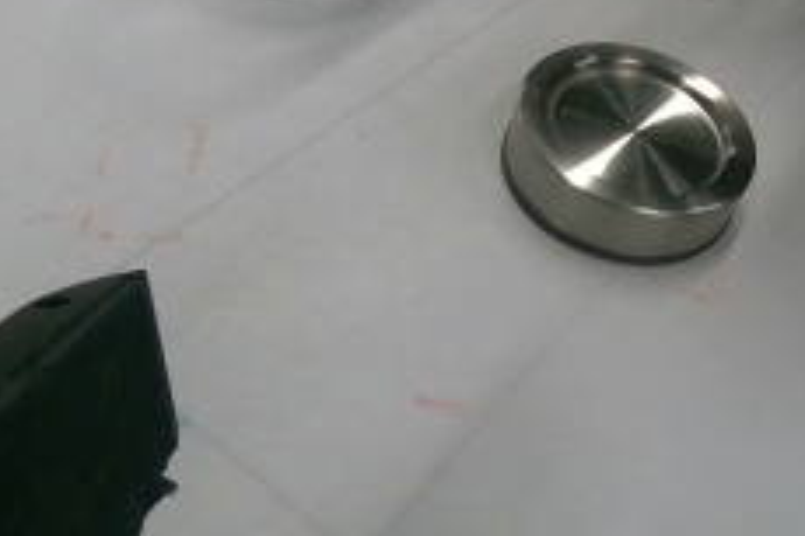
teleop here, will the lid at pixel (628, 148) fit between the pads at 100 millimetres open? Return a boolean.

True

